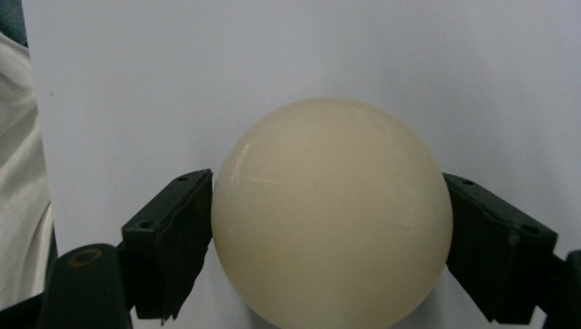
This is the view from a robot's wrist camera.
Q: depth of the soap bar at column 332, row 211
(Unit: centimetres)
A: roughly 6.8 centimetres
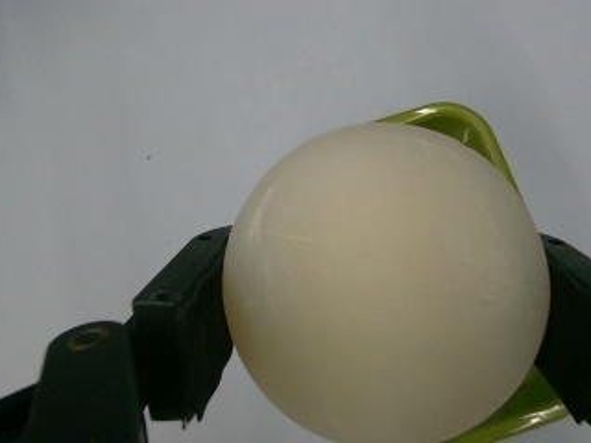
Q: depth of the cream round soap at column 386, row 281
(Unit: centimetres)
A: roughly 7.1 centimetres
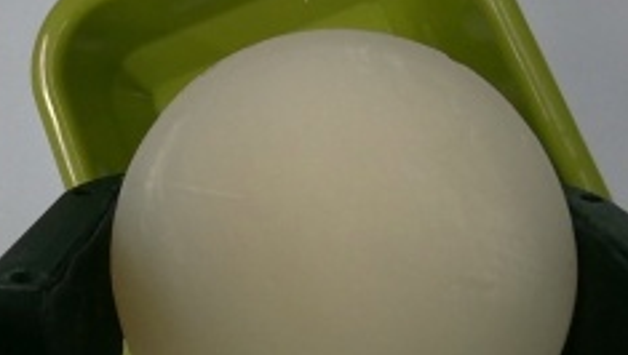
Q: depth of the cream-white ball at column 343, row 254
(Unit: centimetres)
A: roughly 7.3 centimetres
